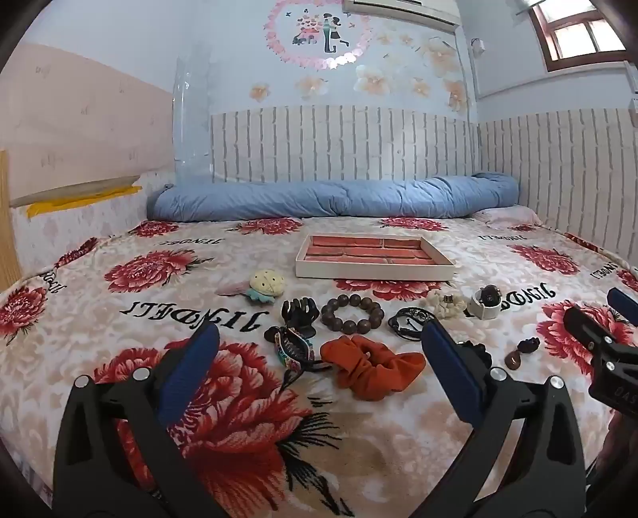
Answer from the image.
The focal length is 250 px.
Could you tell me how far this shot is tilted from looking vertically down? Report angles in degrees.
70
